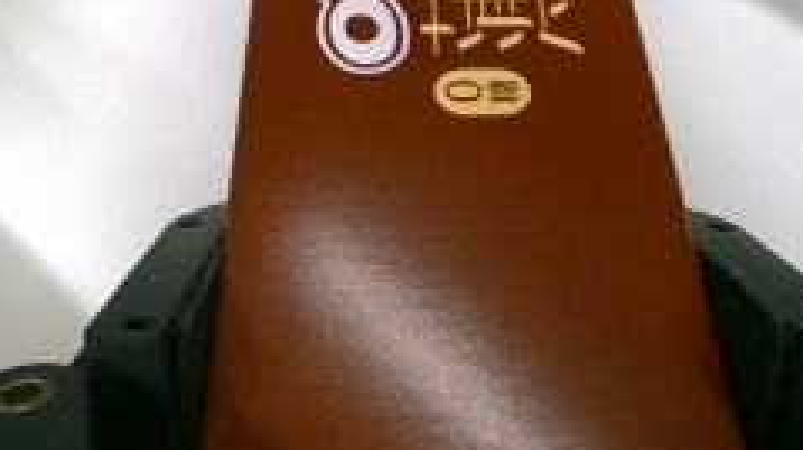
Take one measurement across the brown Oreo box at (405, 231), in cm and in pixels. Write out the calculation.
Actual size ≈ 5.5 cm
Edges: (230, 231), (687, 231)
Apparent size = 687 - 230 = 457 px
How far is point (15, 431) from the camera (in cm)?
6.3
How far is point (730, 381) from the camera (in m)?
0.08
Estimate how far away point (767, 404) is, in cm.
7.4
